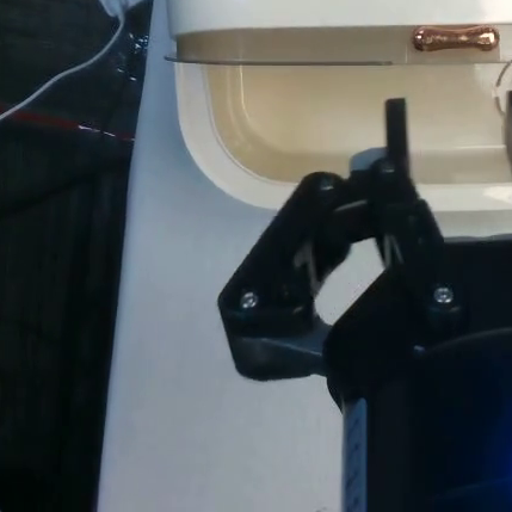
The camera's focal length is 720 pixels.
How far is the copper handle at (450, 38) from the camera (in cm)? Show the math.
Physical size ≈ 4.3 cm
Edge pixels: (412, 38), (498, 38)
Size in pixels = 498 - 412 = 86 px
Depth = focal length · physical size / size in pixels = 720 · 4.3 / 86 = 36.0 cm
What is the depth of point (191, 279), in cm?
68.5
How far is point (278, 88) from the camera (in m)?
0.636
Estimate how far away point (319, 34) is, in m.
0.366
